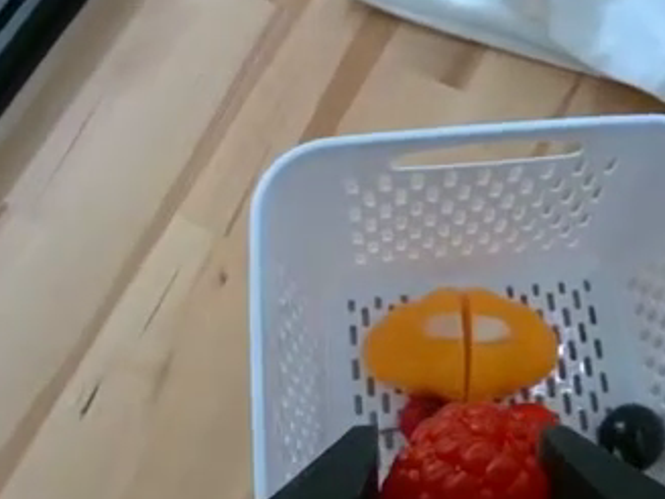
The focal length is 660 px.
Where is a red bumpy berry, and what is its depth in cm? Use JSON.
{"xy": [464, 489], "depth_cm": 9.5}
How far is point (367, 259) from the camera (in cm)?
26.4
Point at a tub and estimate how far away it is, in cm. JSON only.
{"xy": [287, 298], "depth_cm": 21.4}
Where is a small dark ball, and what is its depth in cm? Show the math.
Pixel: (631, 432)
Opposite edges: (608, 416), (663, 453)
Size in the image = sqrt((663 - 608)^2 + (453 - 416)^2) = 66 px
True size: about 2.4 cm
Distance from the camera = focal length * true size / size in the image = 660 * 2.4 / 66 = 24.0 cm
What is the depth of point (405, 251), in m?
0.261
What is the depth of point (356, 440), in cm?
9.9
